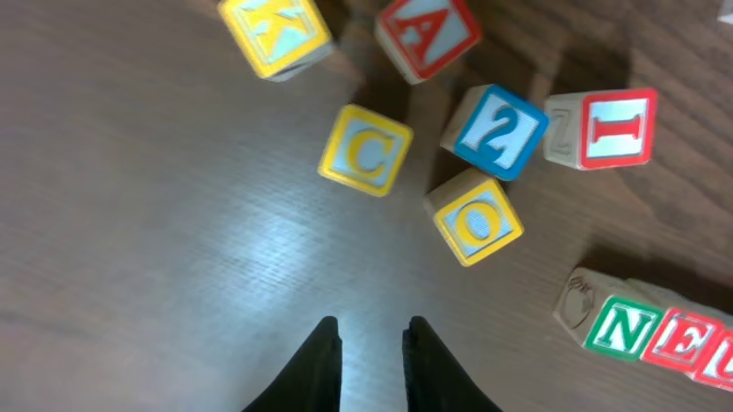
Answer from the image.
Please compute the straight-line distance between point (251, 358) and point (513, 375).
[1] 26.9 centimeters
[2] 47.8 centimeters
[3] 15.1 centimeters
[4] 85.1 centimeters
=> [3]
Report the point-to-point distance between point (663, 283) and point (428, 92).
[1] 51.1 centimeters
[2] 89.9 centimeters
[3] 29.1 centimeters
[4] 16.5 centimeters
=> [4]
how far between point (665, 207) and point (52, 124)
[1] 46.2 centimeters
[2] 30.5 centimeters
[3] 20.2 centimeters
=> [2]
